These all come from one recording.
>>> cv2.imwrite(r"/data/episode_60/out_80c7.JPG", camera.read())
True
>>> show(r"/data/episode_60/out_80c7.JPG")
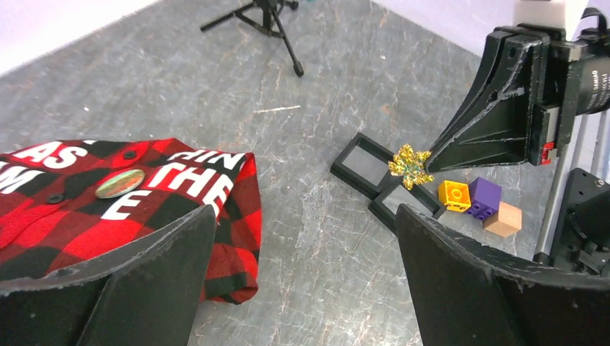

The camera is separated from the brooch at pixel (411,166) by 285 millimeters.
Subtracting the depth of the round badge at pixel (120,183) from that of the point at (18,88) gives 121 millimeters.
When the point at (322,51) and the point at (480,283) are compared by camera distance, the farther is the point at (322,51).
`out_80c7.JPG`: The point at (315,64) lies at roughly 517 millimeters from the camera.
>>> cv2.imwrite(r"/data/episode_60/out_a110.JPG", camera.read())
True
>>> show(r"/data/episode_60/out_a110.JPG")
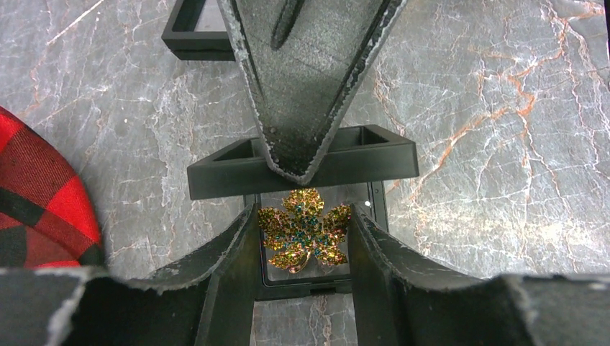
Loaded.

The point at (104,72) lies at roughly 244 millimeters from the camera.
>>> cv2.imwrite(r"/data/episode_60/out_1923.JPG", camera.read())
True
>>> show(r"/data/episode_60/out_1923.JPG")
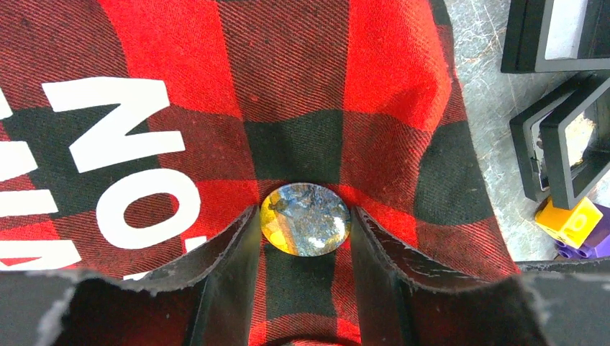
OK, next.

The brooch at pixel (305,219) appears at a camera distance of 136 millimeters.
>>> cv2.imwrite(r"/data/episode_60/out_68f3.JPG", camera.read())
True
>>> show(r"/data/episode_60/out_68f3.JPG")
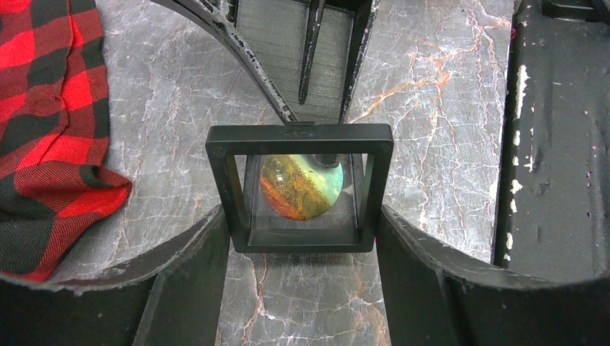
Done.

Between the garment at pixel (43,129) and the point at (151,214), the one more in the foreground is the point at (151,214).
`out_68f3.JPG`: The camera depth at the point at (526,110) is 198 millimeters.
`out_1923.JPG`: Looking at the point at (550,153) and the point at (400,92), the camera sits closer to the point at (400,92).
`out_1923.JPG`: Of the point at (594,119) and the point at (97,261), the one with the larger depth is the point at (594,119).
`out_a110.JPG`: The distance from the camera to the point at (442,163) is 169 millimeters.
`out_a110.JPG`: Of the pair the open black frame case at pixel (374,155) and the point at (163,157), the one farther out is the point at (163,157).
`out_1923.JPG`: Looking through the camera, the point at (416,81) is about 107 millimeters away.
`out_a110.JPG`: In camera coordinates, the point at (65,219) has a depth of 186 millimeters.
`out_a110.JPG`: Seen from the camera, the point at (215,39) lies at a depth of 208 millimeters.
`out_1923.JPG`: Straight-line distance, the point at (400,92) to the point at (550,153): 147 millimeters.
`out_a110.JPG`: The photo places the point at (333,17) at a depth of 76 millimeters.
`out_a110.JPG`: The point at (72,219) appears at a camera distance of 186 millimeters.
